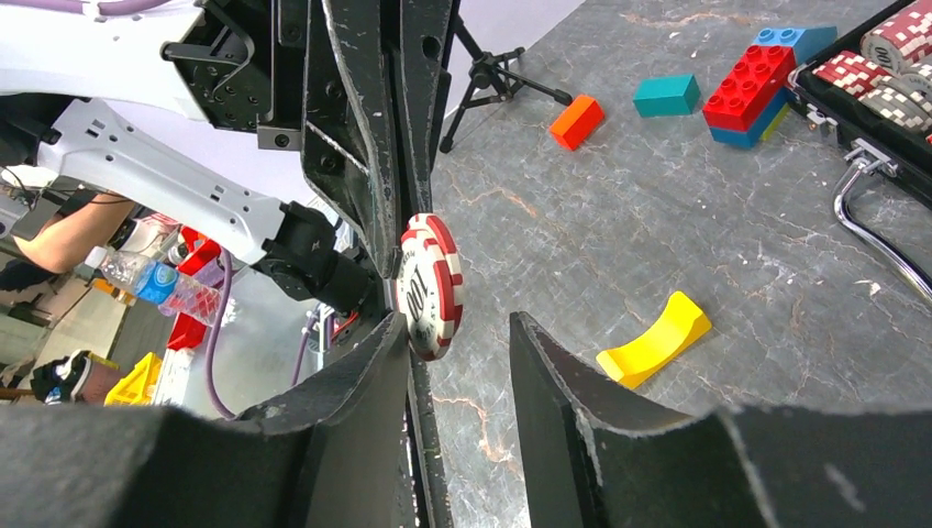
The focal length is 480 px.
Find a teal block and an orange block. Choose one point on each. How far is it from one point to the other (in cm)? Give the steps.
Teal block: pixel (668, 94), depth ≈ 42.4 cm
Orange block: pixel (580, 118), depth ≈ 48.6 cm
Gap across the image ≈ 6.4 cm
Depth gap = 48.6 − 42.4 = 6.2 cm
Distance = √(gap across the image² + depth gap²) = √(6.4² + 6.2²) = 8.9 cm
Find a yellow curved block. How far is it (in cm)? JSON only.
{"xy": [629, 362], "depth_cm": 33.4}
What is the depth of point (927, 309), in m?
0.261
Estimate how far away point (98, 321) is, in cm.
355.0
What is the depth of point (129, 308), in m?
3.647
